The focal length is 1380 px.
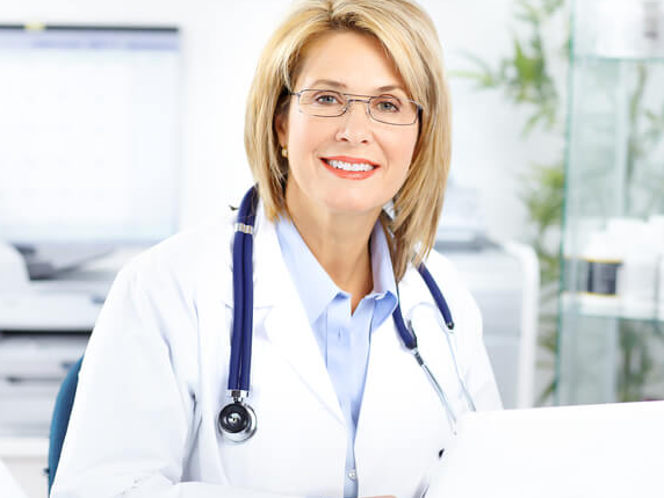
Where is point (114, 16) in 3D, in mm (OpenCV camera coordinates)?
(-596, -636, 3842)

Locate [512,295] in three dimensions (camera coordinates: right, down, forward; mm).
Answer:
(458, 118, 3484)

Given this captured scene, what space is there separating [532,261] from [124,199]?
1158 mm

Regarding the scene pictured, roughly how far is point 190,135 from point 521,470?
269cm

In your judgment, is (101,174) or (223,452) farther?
(101,174)

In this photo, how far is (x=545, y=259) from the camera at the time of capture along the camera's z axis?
156 inches

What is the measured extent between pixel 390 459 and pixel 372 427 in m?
0.05

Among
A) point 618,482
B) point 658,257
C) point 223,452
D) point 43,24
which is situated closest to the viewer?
point 618,482

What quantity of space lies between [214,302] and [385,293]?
0.27 meters

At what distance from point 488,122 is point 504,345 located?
0.79m

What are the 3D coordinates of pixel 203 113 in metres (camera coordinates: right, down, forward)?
(-0.36, -0.38, 3.90)

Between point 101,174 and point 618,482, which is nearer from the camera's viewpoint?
point 618,482

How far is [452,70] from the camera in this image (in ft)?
13.0

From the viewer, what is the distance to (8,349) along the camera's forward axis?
3.35 metres

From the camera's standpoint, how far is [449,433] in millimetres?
1913

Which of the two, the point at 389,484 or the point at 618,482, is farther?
the point at 389,484

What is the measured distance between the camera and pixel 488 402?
6.61 ft

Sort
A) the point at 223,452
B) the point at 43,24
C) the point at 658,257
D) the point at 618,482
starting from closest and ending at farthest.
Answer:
the point at 618,482 → the point at 223,452 → the point at 658,257 → the point at 43,24

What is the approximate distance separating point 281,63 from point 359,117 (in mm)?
132

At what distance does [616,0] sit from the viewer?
316 cm

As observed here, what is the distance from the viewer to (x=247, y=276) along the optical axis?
1.78m

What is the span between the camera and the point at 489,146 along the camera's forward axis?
4015mm

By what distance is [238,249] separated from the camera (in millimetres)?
1817
